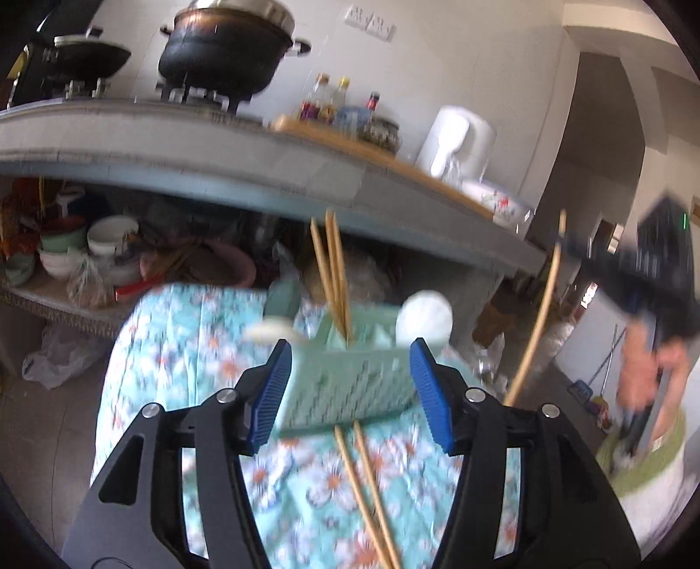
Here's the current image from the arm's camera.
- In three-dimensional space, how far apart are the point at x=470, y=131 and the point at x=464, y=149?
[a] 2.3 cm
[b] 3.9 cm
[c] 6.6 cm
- [c]
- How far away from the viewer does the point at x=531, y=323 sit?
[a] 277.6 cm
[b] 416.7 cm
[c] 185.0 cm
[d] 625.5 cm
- [a]
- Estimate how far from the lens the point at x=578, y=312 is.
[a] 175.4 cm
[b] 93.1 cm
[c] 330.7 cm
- [c]
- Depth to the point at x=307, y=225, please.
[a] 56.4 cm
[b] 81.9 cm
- [b]
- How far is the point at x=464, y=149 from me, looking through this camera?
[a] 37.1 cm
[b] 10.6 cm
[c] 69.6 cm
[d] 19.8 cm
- [c]
